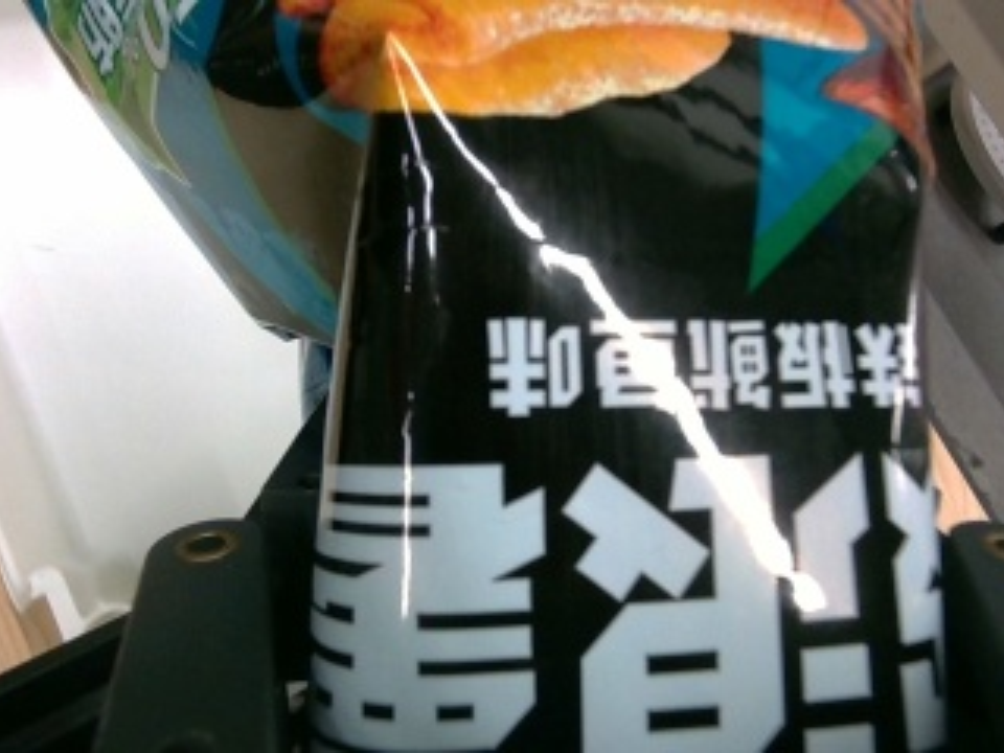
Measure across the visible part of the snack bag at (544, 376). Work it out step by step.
True span ≈ 5.3 cm
Edge pixels: (336, 383), (913, 365)
Apparent span = √((913 − 336)² + (383 − 365)²) = 577 px
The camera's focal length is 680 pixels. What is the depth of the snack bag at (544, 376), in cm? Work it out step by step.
Distance from the camera = focal length × true span ÷ apparent span = 680 × 5.3 ÷ 577 = 6.2 cm
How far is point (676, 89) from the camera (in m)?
0.06
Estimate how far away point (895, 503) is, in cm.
6.2
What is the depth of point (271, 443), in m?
0.28
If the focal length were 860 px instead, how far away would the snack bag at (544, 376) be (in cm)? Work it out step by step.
Distance from the camera = focal length × true span ÷ apparent span = 860 × 5.3 ÷ 577 = 7.9 cm
